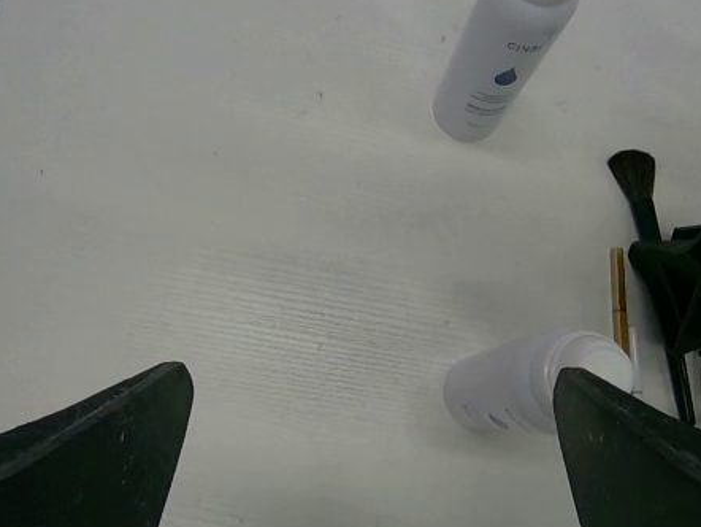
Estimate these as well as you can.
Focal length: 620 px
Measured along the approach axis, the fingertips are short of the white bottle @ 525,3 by 7.2 in.
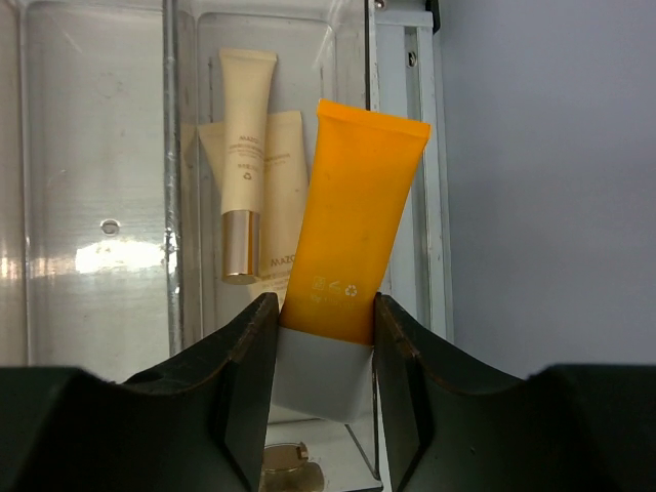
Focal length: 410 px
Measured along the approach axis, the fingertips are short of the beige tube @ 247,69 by 5.0 in.
